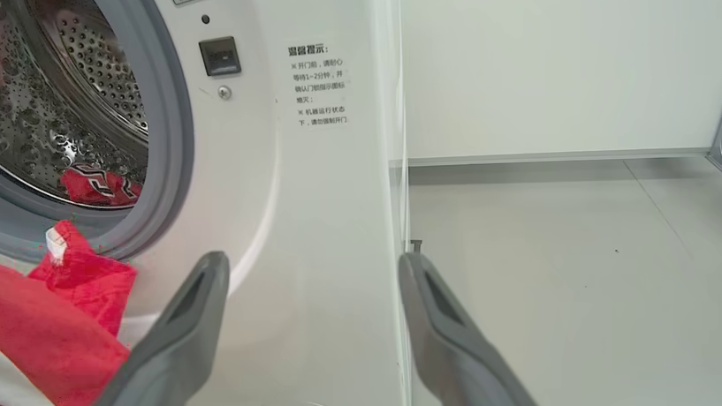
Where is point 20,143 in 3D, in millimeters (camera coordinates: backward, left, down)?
(-472, 401, -74)

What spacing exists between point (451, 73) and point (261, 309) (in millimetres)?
632

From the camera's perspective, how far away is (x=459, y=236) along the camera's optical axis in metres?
0.84

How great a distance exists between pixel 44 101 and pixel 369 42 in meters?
0.57

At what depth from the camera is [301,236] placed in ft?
1.00

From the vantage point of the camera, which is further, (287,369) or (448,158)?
(448,158)

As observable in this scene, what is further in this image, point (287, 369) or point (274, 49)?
point (287, 369)

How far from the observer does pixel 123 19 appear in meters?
0.24

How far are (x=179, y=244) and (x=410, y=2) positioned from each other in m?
0.61

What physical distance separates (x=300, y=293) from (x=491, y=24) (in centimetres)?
63.6

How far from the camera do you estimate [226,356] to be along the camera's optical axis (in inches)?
15.02

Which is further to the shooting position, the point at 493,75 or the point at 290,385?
the point at 493,75

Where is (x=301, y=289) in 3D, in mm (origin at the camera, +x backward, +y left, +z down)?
(-331, 46, 66)

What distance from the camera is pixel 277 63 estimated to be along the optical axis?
9.56 inches

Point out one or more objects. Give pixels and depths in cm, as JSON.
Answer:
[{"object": "white partition", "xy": [571, 22], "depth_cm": 78.3}]

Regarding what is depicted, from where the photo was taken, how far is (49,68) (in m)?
0.60

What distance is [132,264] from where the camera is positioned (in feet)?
1.15

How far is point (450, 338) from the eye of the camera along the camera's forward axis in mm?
86
